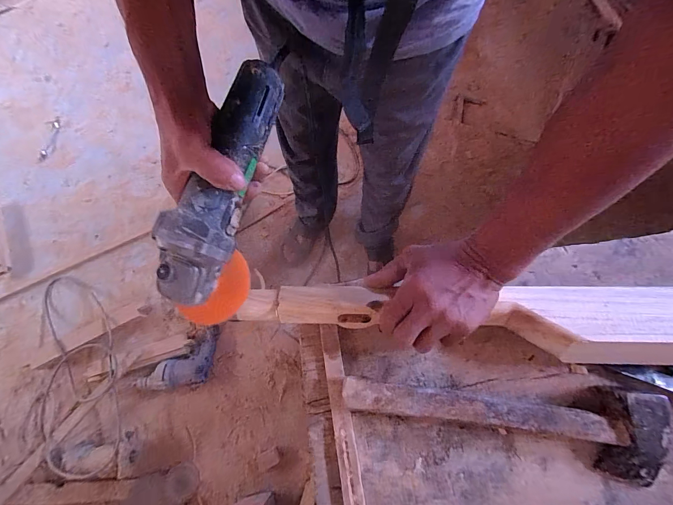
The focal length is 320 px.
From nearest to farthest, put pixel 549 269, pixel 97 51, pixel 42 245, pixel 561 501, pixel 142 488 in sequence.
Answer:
pixel 561 501 < pixel 549 269 < pixel 142 488 < pixel 42 245 < pixel 97 51

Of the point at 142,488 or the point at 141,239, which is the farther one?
the point at 141,239

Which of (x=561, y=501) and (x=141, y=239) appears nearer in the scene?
(x=561, y=501)

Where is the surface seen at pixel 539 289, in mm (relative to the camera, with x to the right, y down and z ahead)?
(230, 42, 367)

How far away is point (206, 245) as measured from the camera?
0.961ft

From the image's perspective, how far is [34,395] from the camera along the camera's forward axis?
1031mm

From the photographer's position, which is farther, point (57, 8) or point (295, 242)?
point (57, 8)

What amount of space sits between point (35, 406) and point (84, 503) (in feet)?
1.135

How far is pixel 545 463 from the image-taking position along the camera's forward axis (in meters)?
0.346

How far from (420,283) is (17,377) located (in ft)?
4.710

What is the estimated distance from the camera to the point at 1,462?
954mm

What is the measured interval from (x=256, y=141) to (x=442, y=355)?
32.2 centimetres

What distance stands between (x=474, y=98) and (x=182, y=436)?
1.753 metres

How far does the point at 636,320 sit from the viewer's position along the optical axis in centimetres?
34.1

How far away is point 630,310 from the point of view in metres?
0.349

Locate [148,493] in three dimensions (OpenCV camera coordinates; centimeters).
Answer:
(-55.8, 71.4, 93.0)

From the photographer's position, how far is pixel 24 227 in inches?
49.80

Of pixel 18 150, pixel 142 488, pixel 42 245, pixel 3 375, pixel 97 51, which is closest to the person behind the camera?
pixel 142 488

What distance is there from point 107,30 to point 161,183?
1.163 m

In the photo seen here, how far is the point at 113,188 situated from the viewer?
1.337 m

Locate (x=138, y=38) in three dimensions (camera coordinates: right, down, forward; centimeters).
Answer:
(-18.4, -19.9, 29.1)

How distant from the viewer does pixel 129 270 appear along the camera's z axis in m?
1.179

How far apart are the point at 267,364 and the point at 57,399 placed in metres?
0.693
